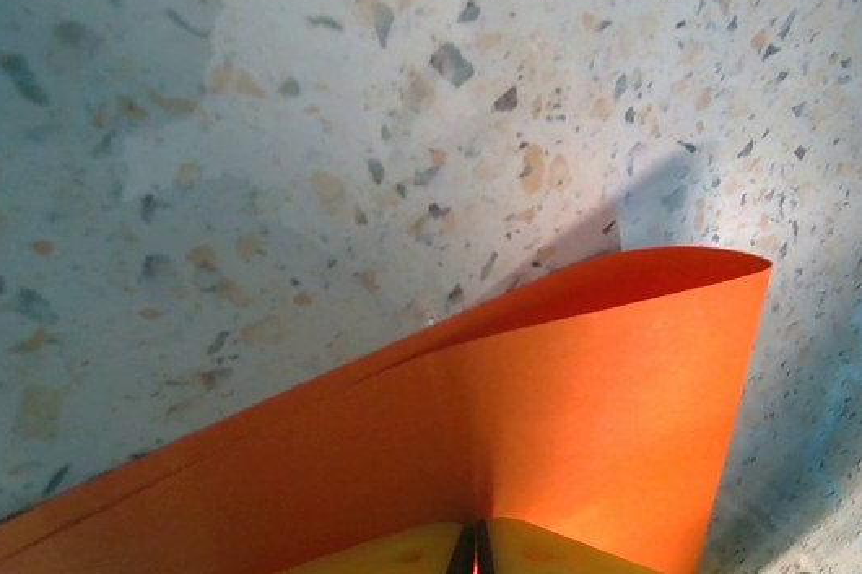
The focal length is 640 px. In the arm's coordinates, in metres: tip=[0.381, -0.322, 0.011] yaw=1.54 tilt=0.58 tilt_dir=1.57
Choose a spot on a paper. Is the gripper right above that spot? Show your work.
Paper: pixel (574, 395)
Where the gripper would land: (468, 545)
Gap right in the picture ≈ 0.014 m
Gap up in the picture ≈ 0.023 m
Picture right, in the arm's axes = (cos(yaw), sin(yaw)) = (cos(1.54), sin(1.54)) = (0.031, 1.000)
Picture up, in the arm's axes = (-sin(yaw), cos(yaw)) = (-1.000, 0.031)
Move = gap right · picture right + gap up · picture up = 0.014 · (0.031, 1.000) + 0.023 · (-1.000, 0.031) = (-0.023, 0.015) m
Target = tip + move = (0.381, -0.322) + (-0.023, 0.015) = (0.358, -0.307) m
Length of the move = √((-0.023)² + 0.015²) = 0.027 m
Lined up (within 0.02 m)? 0.027 ≥ 0.02, so no
